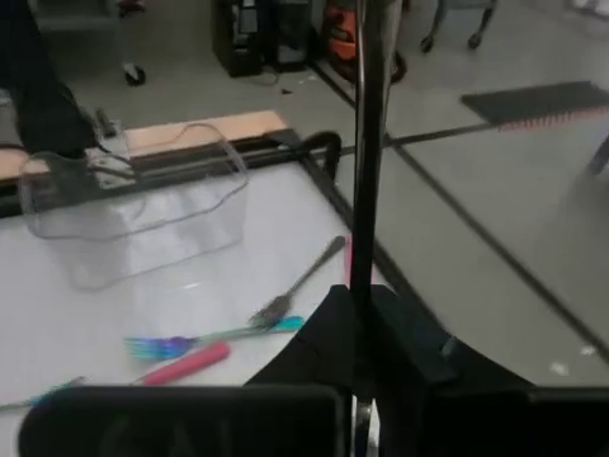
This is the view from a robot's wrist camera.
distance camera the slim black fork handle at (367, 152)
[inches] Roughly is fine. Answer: 4 inches
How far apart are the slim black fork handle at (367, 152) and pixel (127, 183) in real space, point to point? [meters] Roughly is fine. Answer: 0.63 meters
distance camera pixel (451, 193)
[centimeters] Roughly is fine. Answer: 213 centimeters
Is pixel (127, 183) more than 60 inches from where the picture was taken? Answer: no
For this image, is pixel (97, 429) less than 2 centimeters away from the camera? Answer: no
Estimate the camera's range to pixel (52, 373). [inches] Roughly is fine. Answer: 17 inches
